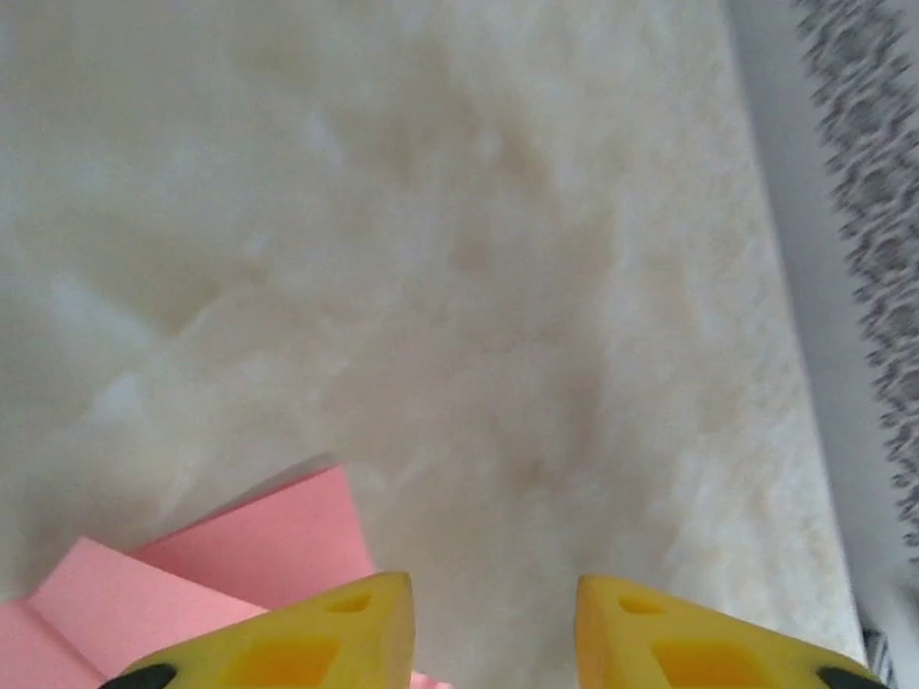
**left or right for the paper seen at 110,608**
Left

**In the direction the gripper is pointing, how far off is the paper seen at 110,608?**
~0.03 m

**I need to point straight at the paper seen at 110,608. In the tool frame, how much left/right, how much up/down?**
Left 0.08 m, then down 0.03 m

